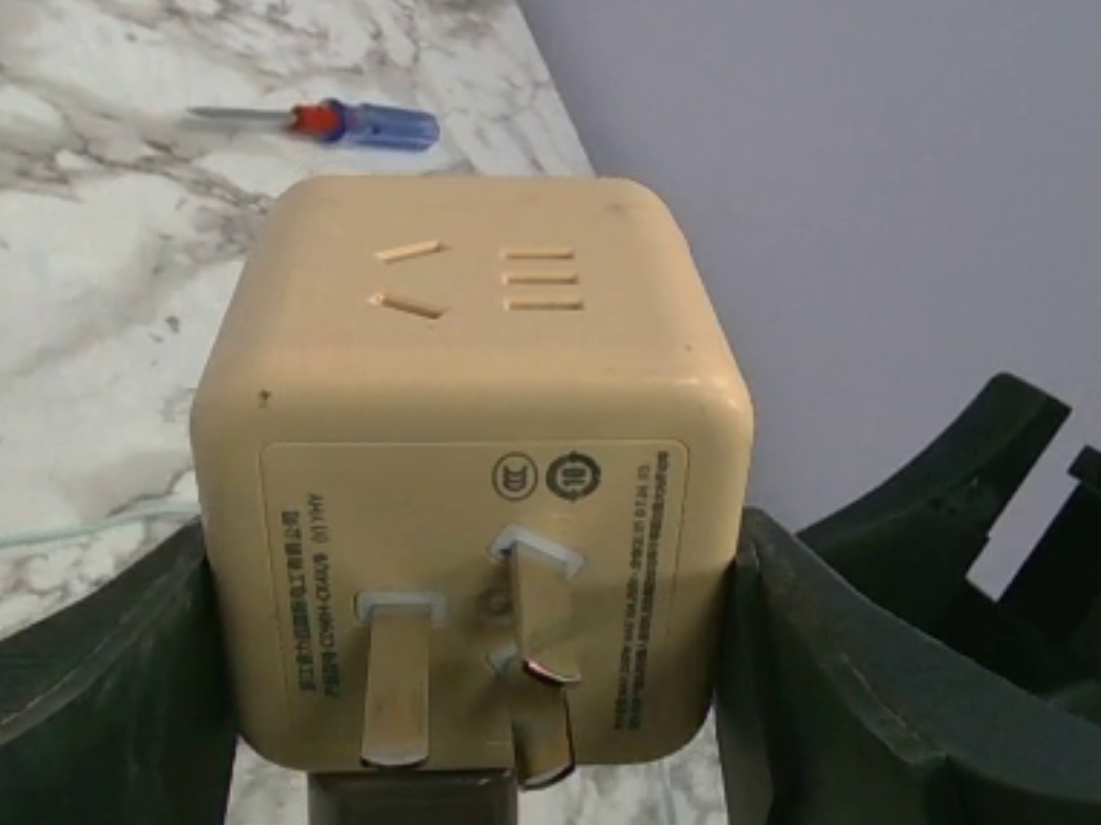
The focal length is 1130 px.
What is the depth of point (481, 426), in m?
0.11
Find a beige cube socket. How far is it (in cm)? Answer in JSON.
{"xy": [470, 406], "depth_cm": 10.7}
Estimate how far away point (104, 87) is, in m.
0.50
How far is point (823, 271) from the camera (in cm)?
81.8
